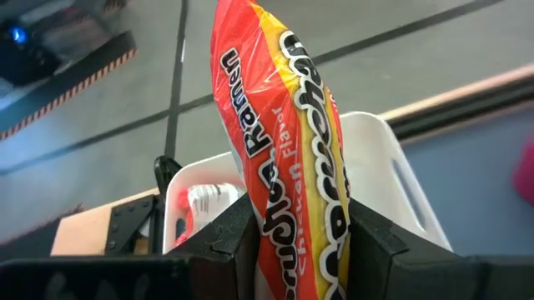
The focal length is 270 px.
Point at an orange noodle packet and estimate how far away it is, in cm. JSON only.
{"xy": [287, 167], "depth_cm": 7.6}
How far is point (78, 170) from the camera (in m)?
1.760
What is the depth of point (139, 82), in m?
2.061
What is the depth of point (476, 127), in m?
0.266
